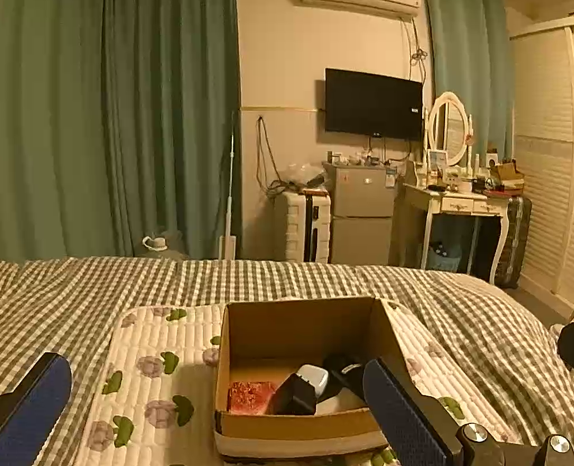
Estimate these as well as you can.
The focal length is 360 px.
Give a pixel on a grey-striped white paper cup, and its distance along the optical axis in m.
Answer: I don't see any grey-striped white paper cup in this image.
Please verify whether the lens is less than 0.2 metres from the open cardboard box @ (301,428). (Y/N)
Answer: N
